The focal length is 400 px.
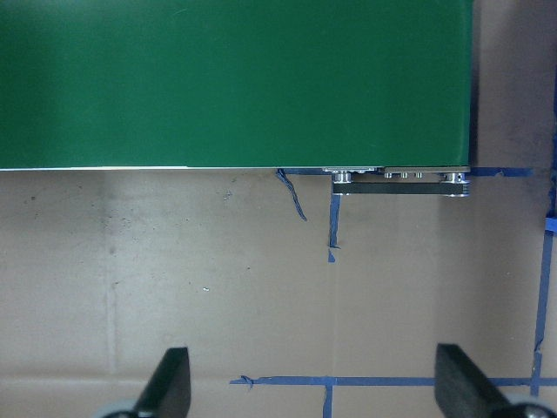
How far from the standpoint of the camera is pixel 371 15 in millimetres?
355

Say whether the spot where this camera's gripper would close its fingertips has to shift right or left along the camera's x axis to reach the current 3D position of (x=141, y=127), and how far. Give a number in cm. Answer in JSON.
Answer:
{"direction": "left", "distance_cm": 13.7}

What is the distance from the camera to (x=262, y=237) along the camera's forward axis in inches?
17.57

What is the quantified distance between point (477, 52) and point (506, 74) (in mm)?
39

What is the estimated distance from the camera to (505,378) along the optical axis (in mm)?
462

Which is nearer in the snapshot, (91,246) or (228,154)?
(228,154)

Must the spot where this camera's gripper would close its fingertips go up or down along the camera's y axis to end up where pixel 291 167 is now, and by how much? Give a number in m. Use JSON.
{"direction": "up", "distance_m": 0.095}

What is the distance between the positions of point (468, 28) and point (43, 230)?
0.47 metres

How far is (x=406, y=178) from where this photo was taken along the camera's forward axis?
0.38 meters

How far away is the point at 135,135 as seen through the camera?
365 mm

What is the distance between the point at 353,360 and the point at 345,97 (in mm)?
290

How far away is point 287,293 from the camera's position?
45.3 cm

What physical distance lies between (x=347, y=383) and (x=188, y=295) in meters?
0.21

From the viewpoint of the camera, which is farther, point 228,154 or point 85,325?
point 85,325

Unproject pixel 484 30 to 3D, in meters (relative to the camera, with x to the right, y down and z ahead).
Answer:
(0.214, -0.187, 0.423)

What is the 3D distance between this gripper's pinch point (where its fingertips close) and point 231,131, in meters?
0.25

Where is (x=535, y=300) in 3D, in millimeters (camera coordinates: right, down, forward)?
(287, 103, 453)

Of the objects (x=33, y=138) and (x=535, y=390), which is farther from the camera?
(x=535, y=390)

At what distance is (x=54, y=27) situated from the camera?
0.36 metres

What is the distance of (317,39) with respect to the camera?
0.36 m

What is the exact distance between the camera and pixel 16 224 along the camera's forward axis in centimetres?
44.5

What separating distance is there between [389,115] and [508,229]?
0.20 metres

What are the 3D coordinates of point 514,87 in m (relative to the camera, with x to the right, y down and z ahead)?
(0.250, -0.129, 0.429)

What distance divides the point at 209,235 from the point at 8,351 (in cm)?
26.9

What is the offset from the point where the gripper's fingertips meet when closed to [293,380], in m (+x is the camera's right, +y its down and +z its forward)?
(0.004, 0.138, 0.302)
